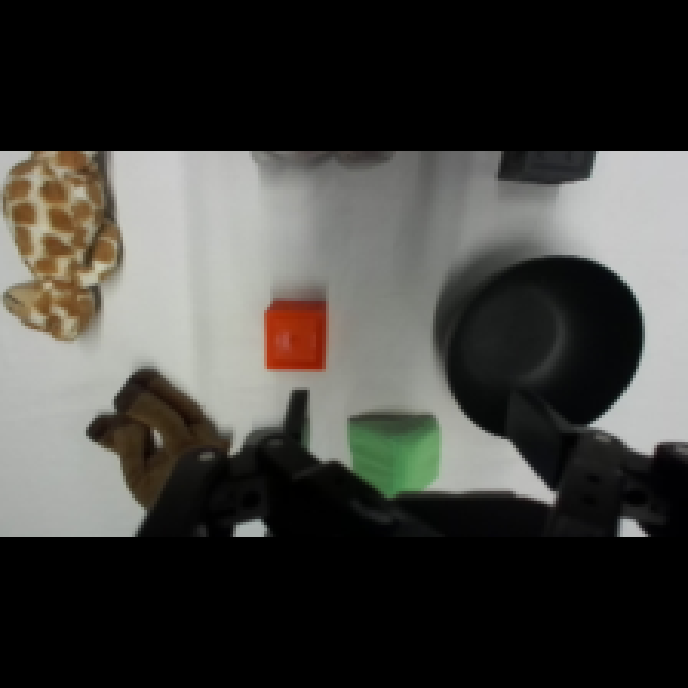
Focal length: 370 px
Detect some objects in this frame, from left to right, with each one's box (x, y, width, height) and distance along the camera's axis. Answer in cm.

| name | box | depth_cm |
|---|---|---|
| giraffe plush toy | [3, 150, 117, 191] | 30.6 |
| brown plush toy | [86, 372, 144, 138] | 36.7 |
| red block | [267, 301, 59, 71] | 33.7 |
| green block | [350, 418, 92, 80] | 38.7 |
| black bowl | [445, 258, 200, 178] | 37.8 |

